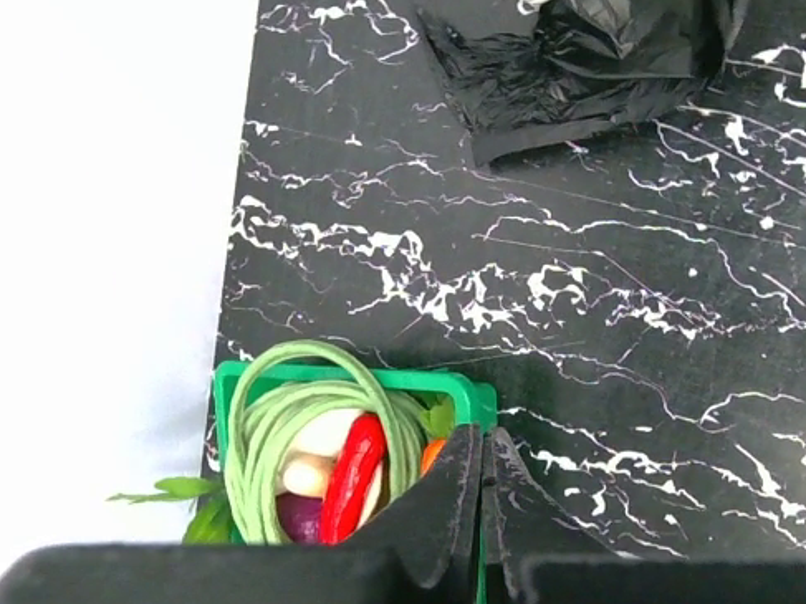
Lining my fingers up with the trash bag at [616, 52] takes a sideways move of 0.072 m right.
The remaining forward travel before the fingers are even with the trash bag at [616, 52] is 0.283 m.
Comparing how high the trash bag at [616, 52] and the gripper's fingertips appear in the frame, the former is higher.
